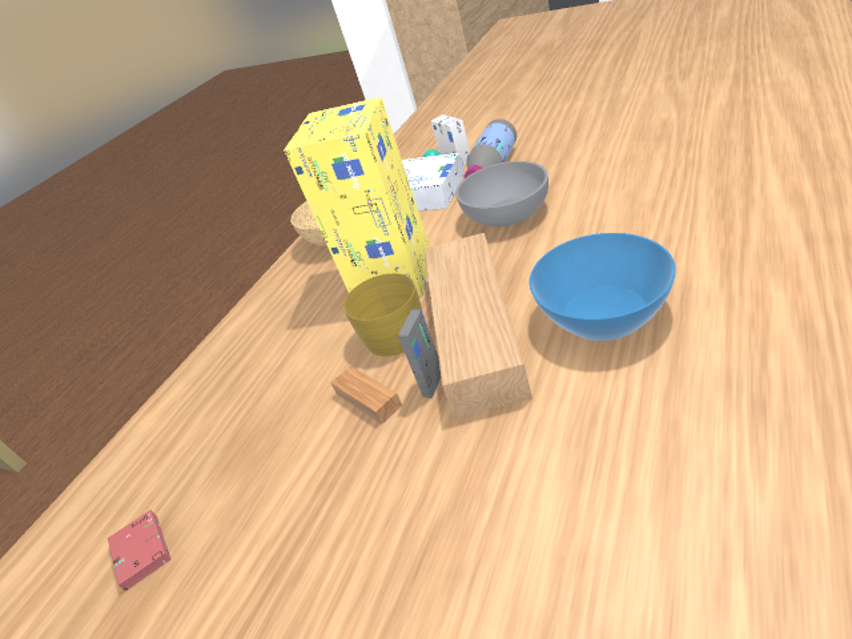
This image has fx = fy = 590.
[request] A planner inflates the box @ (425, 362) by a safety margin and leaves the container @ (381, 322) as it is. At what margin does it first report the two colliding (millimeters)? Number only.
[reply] 42
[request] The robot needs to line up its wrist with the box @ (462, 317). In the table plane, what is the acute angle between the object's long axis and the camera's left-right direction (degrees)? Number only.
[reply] 86
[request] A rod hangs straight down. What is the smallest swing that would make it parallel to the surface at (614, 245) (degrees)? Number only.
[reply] 19
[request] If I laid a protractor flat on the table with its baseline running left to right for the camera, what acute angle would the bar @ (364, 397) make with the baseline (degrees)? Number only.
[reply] 46
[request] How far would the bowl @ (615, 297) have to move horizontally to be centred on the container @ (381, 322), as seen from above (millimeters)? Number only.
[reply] 214
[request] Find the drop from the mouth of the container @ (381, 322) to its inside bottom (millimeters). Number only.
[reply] 49
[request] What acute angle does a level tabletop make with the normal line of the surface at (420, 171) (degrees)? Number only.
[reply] 90
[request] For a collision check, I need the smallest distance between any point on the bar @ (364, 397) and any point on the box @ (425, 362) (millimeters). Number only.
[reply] 20
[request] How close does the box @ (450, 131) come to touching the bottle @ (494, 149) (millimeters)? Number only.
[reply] 18
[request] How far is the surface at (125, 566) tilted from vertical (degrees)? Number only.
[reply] 90
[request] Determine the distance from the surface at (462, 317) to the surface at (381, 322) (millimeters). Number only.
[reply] 79
